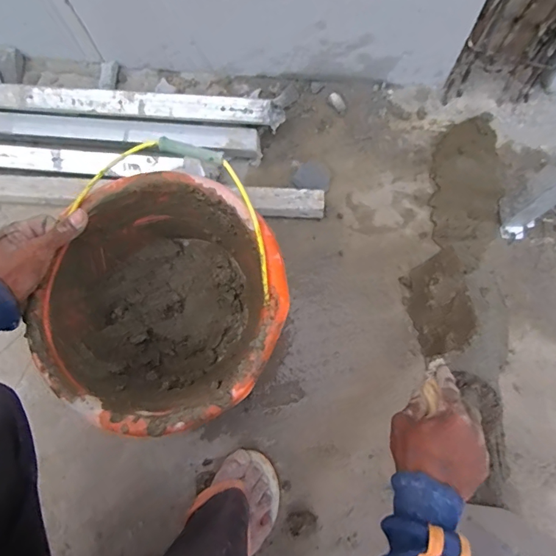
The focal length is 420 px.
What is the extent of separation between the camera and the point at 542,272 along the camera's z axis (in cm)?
66.4

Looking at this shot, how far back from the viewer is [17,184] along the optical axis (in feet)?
2.250

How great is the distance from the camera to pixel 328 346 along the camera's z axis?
64.8cm

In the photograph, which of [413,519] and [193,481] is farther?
[193,481]

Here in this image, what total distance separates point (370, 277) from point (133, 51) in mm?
567

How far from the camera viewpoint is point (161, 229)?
1.972 feet

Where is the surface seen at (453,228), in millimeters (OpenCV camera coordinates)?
(281, -80, 680)

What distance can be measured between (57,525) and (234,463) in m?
0.277

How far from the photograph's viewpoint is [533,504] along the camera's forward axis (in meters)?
0.583

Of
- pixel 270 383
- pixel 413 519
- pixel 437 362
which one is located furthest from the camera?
pixel 270 383

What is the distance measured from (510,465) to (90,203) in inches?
25.88

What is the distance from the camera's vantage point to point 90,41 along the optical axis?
0.733 meters

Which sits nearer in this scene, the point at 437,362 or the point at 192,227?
the point at 437,362

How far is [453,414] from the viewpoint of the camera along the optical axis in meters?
0.419

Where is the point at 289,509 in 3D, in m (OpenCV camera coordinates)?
(0.017, 0.326, 0.597)

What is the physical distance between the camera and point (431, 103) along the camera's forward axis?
0.734 metres

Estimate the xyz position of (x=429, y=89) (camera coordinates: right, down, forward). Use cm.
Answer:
(26.3, -32.7, 73.8)

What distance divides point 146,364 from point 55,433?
19.3 cm

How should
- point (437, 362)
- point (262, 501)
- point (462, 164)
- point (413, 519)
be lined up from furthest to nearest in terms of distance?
point (462, 164) > point (262, 501) > point (437, 362) > point (413, 519)

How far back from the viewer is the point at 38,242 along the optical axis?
435 mm

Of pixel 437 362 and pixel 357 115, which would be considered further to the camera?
pixel 357 115

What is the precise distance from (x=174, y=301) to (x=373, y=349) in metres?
0.306

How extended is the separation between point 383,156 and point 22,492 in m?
0.671
